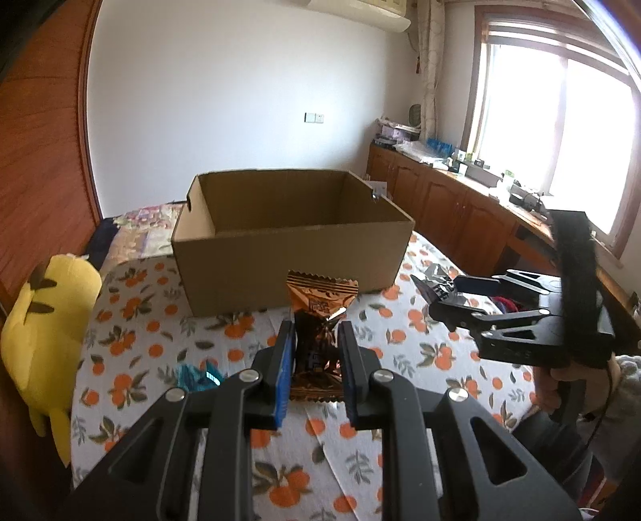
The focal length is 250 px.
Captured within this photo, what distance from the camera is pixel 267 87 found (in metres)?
1.50

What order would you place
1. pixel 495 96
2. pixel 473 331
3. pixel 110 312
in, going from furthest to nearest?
pixel 495 96, pixel 110 312, pixel 473 331

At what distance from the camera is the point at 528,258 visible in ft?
3.19

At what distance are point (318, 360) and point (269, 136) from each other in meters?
2.02

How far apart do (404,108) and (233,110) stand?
62.71 inches

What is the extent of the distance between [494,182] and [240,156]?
1962 millimetres

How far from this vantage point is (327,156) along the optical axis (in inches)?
80.88

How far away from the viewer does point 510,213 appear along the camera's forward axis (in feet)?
3.34

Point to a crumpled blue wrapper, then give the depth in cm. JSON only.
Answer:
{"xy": [196, 377], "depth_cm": 20.6}

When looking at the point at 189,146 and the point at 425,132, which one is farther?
the point at 425,132

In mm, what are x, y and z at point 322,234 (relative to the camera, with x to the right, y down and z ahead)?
(3, -34, 270)

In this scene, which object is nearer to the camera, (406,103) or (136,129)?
(136,129)

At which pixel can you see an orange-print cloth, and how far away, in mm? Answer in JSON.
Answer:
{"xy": [160, 332], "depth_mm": 259}

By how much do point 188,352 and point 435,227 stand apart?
67.61 inches

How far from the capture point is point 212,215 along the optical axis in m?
0.44

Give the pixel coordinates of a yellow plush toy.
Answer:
(48, 316)

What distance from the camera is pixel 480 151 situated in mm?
1539

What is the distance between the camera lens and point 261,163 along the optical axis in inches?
74.09

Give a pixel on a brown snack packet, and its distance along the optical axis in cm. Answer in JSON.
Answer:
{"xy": [320, 316], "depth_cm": 11.1}

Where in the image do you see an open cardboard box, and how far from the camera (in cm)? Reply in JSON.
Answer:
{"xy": [289, 256], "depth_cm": 27.5}

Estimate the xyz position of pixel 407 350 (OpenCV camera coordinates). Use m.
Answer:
(0.114, 0.109, 0.289)

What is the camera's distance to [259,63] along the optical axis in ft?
4.44
